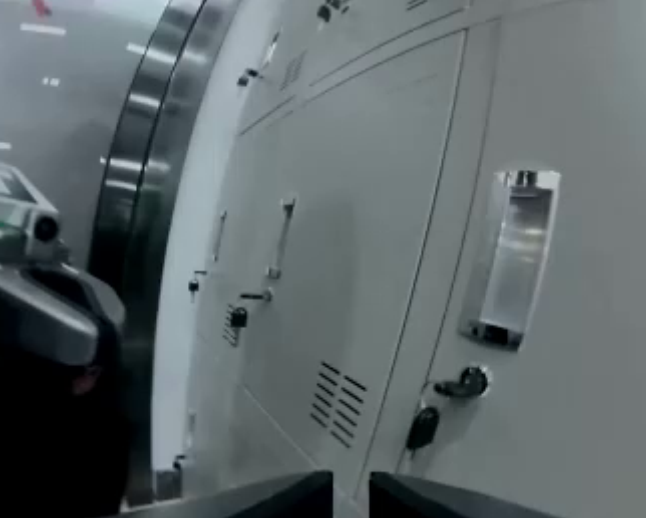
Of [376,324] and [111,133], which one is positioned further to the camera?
[111,133]

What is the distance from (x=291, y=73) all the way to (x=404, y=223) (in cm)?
44.9

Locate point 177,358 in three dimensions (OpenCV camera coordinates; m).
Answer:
(-0.359, 0.225, 0.680)

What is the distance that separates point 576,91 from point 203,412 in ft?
2.40

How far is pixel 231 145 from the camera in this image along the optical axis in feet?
2.43

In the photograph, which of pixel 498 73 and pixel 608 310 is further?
pixel 498 73

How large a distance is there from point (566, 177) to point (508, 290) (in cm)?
8.0

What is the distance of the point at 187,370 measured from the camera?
69.0 cm

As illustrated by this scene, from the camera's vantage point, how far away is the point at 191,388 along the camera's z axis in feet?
2.18

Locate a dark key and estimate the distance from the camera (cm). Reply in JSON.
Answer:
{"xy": [422, 424], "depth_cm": 17.8}

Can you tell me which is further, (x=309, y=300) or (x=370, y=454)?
(x=309, y=300)

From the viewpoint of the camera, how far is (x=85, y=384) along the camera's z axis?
0.582 ft

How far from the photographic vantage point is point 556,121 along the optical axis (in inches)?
6.58

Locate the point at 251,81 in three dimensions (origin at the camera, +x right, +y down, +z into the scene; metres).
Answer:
(-0.179, -0.444, 0.740)

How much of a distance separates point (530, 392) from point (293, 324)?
10.27 inches

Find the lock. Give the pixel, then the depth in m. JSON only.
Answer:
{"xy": [464, 384], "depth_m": 0.169}

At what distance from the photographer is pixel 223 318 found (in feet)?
1.79

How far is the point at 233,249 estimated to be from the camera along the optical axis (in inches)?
22.24

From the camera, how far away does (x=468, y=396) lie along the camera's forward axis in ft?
0.54
